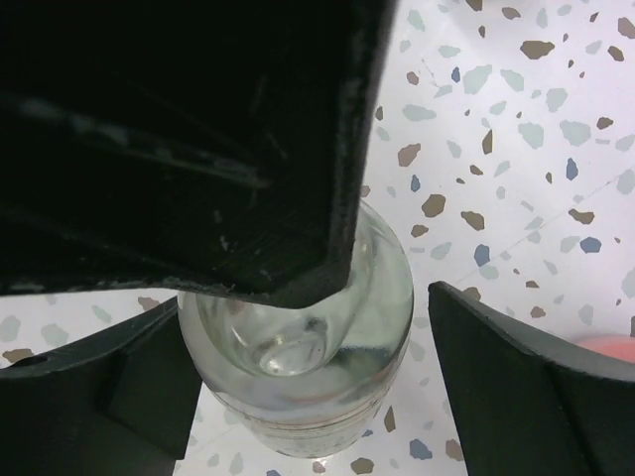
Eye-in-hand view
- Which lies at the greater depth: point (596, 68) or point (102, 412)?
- point (596, 68)
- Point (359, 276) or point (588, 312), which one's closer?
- point (359, 276)
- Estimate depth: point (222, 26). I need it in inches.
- about 1.2 in
